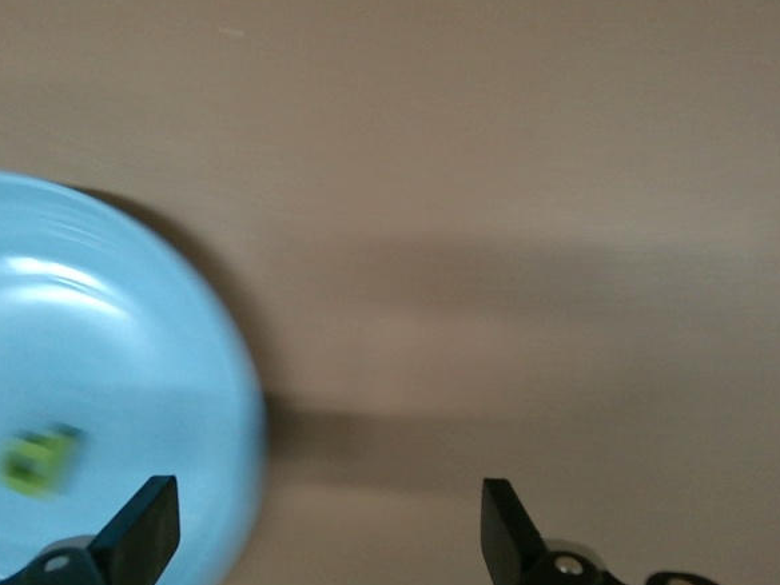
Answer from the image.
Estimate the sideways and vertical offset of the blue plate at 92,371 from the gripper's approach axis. Left 103 mm, then up 32 mm.
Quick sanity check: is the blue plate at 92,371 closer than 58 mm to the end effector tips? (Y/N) N.
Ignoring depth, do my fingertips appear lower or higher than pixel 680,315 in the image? Lower.
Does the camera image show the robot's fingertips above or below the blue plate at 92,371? Below.
